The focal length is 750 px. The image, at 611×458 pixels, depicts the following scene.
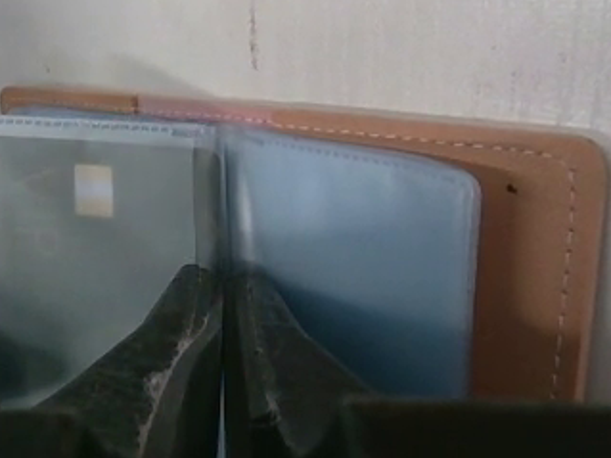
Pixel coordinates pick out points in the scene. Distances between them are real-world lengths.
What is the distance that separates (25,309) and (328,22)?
9.1cm

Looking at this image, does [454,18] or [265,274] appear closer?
[454,18]

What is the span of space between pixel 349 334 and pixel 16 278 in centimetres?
7.6

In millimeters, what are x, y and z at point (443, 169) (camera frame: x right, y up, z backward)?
(20, 9, -114)

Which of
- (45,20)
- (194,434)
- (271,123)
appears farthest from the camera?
(45,20)

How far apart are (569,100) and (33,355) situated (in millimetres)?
122

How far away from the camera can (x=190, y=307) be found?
117 mm

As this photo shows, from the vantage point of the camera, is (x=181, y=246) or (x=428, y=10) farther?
(x=181, y=246)

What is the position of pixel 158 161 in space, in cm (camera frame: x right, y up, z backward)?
(-3.0, 1.3, -14.8)

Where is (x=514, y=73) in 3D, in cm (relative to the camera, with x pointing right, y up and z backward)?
(2.9, 2.2, -10.7)

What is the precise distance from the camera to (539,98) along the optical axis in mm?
105

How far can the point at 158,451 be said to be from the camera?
0.205 ft

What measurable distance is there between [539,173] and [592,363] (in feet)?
0.090

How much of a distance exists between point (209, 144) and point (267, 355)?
0.059 m

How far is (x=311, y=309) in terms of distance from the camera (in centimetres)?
13.7

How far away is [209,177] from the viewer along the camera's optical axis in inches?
5.72

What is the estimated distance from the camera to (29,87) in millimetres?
195

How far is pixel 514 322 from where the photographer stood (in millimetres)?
112

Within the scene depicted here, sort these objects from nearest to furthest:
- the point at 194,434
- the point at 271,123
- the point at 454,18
the point at 194,434, the point at 454,18, the point at 271,123

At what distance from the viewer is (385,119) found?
0.400 feet

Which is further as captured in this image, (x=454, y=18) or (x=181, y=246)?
(x=181, y=246)

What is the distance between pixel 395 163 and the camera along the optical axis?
0.391ft
